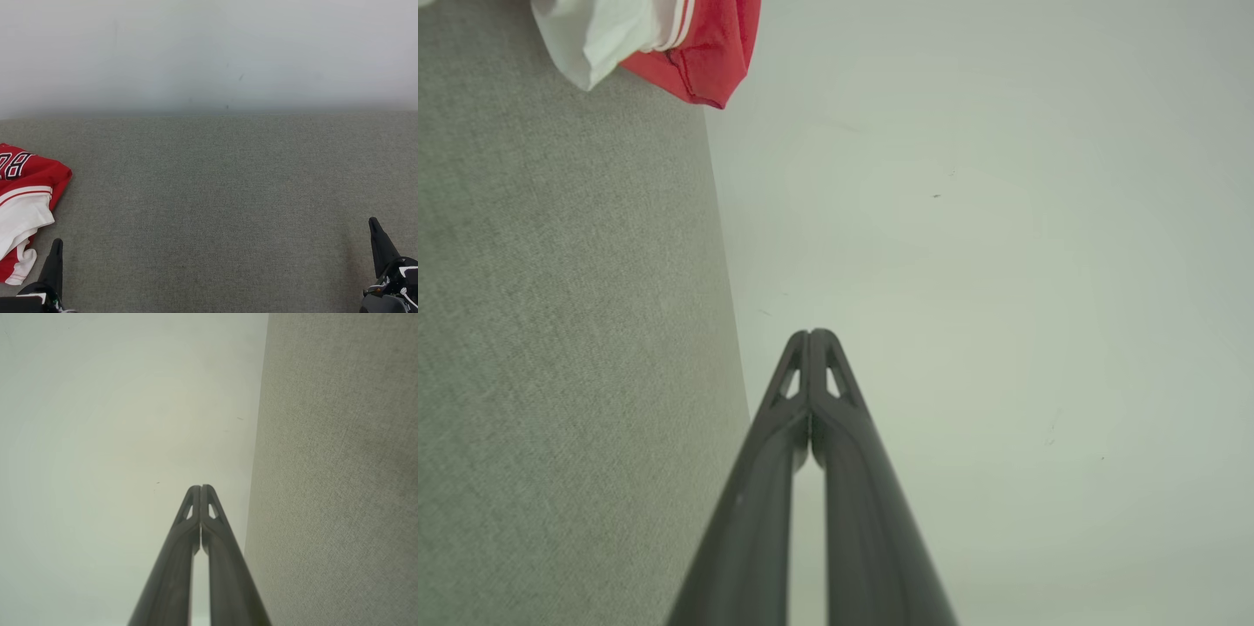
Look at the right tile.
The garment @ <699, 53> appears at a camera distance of 0.204 m.
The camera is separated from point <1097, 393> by 0.679 m.
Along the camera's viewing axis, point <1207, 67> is 0.503 m out.
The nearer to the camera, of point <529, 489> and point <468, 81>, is point <468, 81>.
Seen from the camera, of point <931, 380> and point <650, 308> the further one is point <931, 380>.
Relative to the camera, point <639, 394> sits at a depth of 0.260 m.
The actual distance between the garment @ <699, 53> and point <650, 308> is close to 0.163 m.
